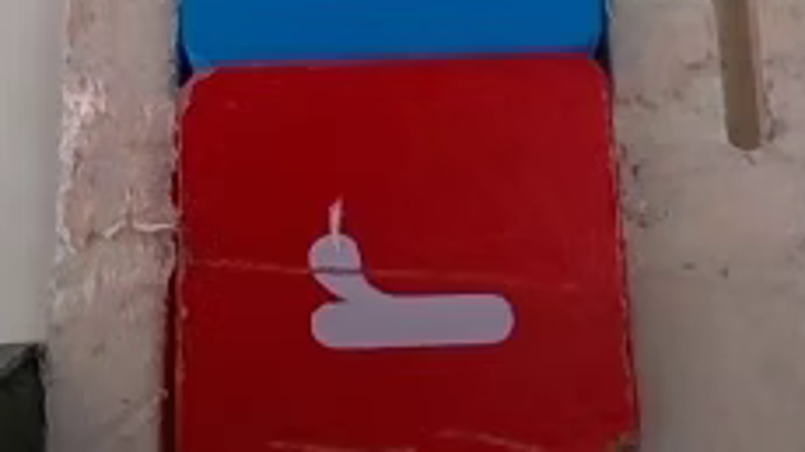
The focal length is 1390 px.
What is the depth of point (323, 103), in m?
0.097
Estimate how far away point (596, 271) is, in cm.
9.0
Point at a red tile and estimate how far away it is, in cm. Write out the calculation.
Position in the image: (400, 320)
Edges: (176, 286), (620, 274)
Size in the image = sqrt((620 - 176)^2 + (286 - 274)^2) = 444 px
True size ≈ 3.0 cm
Distance from the camera = focal length * true size / size in the image = 1390 * 3.0 / 444 = 9.4 cm
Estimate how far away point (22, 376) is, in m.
0.096
